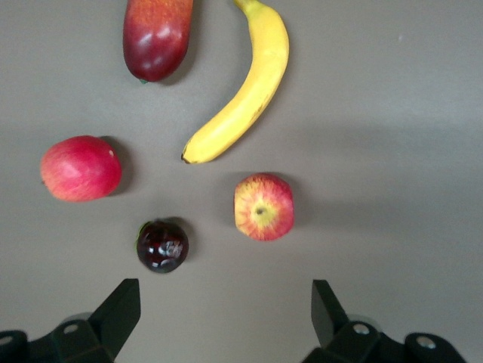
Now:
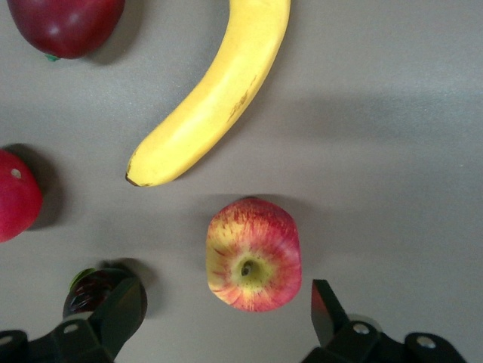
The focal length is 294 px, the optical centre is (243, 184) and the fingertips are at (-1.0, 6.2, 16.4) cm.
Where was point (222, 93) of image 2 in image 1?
[247, 104]
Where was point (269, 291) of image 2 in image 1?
[274, 225]
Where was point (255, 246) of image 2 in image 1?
[265, 195]
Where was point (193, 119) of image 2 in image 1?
[229, 120]
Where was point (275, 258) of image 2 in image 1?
[278, 203]
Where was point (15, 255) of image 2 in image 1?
[96, 213]
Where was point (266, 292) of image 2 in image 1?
[272, 225]
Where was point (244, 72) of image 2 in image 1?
[261, 92]
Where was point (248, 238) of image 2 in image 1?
[262, 191]
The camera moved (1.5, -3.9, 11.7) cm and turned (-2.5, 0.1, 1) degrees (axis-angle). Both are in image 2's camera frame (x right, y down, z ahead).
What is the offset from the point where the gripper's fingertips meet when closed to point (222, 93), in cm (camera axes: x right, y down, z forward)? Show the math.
In image 1: (247, 104)
Lens distortion: small
Without the rotation = (247, 104) rotated by (2.5, -0.1, -1) degrees = (245, 90)
Shift in x = 245 - 222 = 23 px
Pixels from centre = 245 - 243 = 2 px
Depth = (focal length × move right - pixels from centre × move ahead) / shift = (294 × 1.5 - 2 × 11.7) / 23 = (441 - 23.4) / 23 = 417.6 / 23 = 18.2 cm
Right of the camera = (x - centre x) × depth / focal length = (222 - 243) × 18.2 / 294 = -1.3 cm
Down from the camera = (y - centre y) × depth / focal length = (93 - 184) × 18.2 / 294 = -5.6 cm
Offset = (right, down, depth) - fingertips = (-1.3, -5.6, 18.2) - (-1.0, 6.2, 16.4) = (-0.3, -11.8, 1.8) cm
Would the fingertips close on that exact spot? no
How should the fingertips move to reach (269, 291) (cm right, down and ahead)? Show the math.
In image 1: (274, 225)
Lens distortion: small
Without the rotation = (274, 225) rotated by (2.5, -0.1, -1) degrees = (274, 211)
Shift in y = 211 - 291 = -80 px
Pixels from centre = 211 - 184 = 27 px
Depth = (focal length × move down - pixels from centre × move ahead) / shift = (294 × (-3.9) - 27 × 11.7) / (-80) = (-1146.6 - 315.9) / (-80) = -1462.5 / (-80) = 18.3 cm
Right of the camera = (x - centre x) × depth / focal length = (269 - 243) × 18.3 / 294 = 1.6 cm
Down from the camera = (y - centre y) × depth / focal length = (291 - 184) × 18.3 / 294 = 6.7 cm
Offset = (right, down, depth) - fingertips = (1.6, 6.7, 18.3) - (-1.0, 6.2, 16.4) = (2.6, 0.5, 1.9) cm
Would the fingertips close on that exact spot? no
